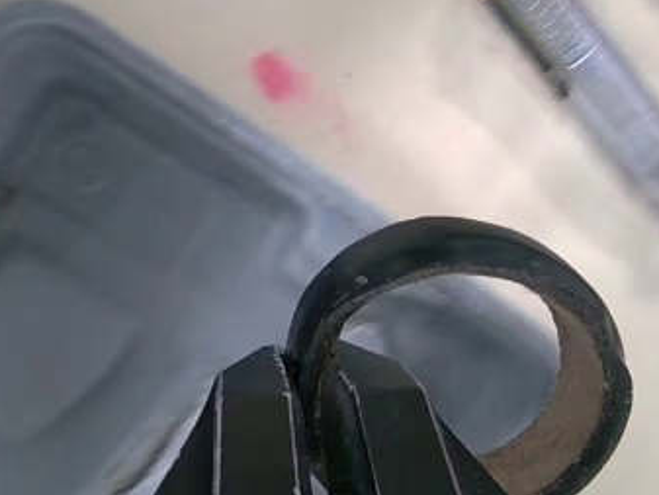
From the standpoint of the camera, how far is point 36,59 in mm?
118

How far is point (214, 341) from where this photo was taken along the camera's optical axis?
13.4 centimetres

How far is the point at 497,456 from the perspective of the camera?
116mm

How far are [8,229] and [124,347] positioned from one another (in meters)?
0.03

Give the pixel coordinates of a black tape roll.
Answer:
[521, 362]

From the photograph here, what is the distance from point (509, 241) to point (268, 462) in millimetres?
36

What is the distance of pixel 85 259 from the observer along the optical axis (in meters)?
0.13

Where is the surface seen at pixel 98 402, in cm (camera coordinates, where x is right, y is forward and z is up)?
(-4.1, 13.1, -2.7)

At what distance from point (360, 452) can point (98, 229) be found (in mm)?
73

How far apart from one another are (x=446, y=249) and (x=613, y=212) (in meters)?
0.09

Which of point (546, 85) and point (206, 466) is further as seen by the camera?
point (546, 85)

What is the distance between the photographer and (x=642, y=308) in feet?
0.53

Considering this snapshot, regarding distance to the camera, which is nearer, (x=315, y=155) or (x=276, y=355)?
(x=276, y=355)

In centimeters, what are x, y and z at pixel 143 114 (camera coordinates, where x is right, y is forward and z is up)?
(-3.1, 12.6, 2.2)

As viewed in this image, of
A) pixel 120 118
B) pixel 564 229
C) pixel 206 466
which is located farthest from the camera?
pixel 564 229

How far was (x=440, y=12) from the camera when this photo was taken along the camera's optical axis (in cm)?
14.6

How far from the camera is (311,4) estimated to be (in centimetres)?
14.0

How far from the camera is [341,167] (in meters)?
0.14
